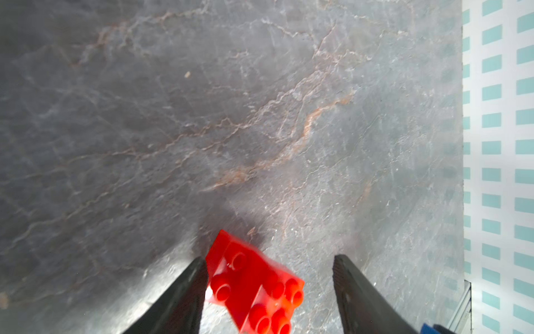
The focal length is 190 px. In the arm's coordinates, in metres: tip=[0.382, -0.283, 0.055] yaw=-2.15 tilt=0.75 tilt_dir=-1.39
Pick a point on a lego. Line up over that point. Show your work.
Lego: pixel (253, 285)
Where the gripper would land: (263, 264)
Gap right in the image: about -0.006 m
Gap up in the image: about -0.010 m
Image right, in the arm's axes = (cos(yaw), sin(yaw)) = (cos(-2.15), sin(-2.15)) = (-0.547, -0.837)
Image up, in the arm's axes = (-sin(yaw), cos(yaw)) = (0.837, -0.547)
Move = gap right * image right + gap up * image up = -0.006 * (-0.547, -0.837) + (-0.010) * (0.837, -0.547) = (-0.005, 0.010) m
Goal = tip + move = (0.382, -0.283) + (-0.005, 0.010) = (0.377, -0.273) m
Distance to move = sqrt((-0.005)^2 + 0.010^2) = 0.011 m
Already lined up (within 0.02 m)? 0.011 < 0.02, so yes
